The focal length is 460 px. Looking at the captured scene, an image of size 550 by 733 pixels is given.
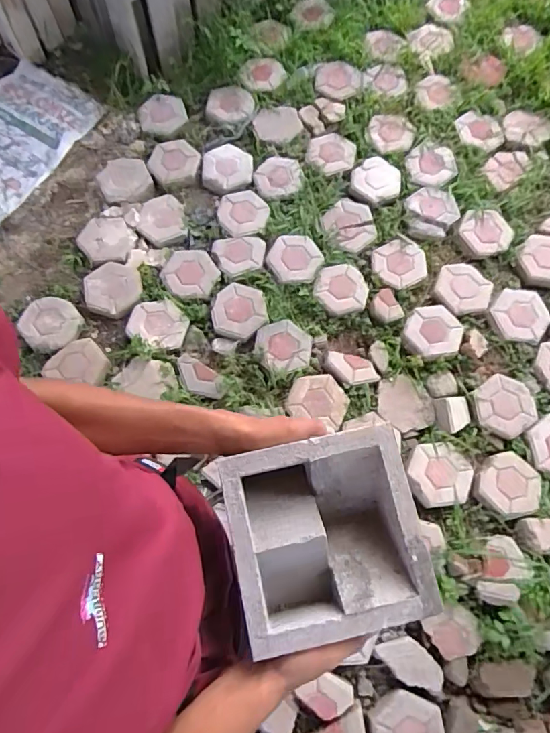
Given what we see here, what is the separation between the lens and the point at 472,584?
1.36m

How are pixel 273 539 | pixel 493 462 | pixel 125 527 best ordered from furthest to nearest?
1. pixel 493 462
2. pixel 273 539
3. pixel 125 527

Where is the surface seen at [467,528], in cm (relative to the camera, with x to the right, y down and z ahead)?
(60.5, 51.0, 144.5)

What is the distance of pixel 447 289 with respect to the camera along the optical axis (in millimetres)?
1667

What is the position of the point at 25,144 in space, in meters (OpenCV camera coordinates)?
(-1.003, -0.893, 1.842)

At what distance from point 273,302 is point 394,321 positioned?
44.0 centimetres

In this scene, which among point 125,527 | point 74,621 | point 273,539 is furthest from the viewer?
point 273,539

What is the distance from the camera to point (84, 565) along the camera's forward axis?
10.05 inches

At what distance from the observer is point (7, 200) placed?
177.5 centimetres

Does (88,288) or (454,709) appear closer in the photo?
(454,709)

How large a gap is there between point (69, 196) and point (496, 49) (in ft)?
6.30

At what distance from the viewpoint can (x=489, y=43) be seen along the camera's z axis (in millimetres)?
2011

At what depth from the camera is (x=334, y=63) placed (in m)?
1.96

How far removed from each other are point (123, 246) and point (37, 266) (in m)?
0.32

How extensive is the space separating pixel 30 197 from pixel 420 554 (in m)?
1.92

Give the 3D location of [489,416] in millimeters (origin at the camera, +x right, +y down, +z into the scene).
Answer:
(724, 168, 1545)

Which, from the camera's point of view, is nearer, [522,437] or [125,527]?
[125,527]

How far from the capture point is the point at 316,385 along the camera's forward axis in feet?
5.19

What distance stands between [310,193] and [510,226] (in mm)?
782

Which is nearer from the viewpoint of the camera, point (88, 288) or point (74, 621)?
point (74, 621)

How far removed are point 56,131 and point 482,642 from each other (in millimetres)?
2351

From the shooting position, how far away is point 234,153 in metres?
1.85

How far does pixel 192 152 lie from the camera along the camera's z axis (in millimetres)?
1818
